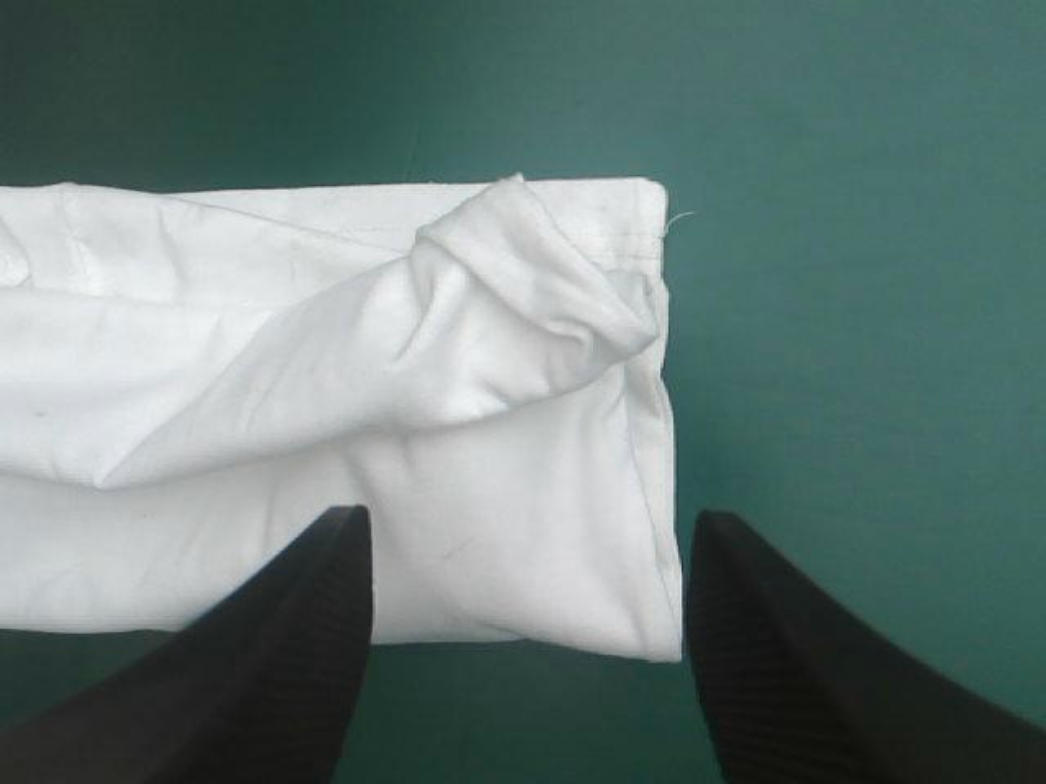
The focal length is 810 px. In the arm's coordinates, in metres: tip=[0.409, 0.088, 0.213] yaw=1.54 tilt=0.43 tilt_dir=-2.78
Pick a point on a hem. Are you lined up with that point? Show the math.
Hem: pixel (661, 407)
Spot straight below the gripper: (584, 489)
Gap right in the image ~ 0.019 m
Gap up in the image ~ 0.022 m
Image right, in the arm's axes = (cos(yaw), sin(yaw)) = (cos(1.54), sin(1.54)) = (0.031, 1.000)
Image up, in the arm's axes = (-sin(yaw), cos(yaw)) = (-1.000, 0.031)
Move = gap right * image right + gap up * image up = 0.019 * (0.031, 1.000) + 0.022 * (-1.000, 0.031) = (-0.021, 0.020) m
New position = tip + move = (0.409, 0.088) + (-0.021, 0.020) = (0.388, 0.108) m
Length of the move = sqrt((-0.021)**2 + 0.020**2) = 0.029 m
Lined up (within 0.02 m)? 0.029 >= 0.02, so no
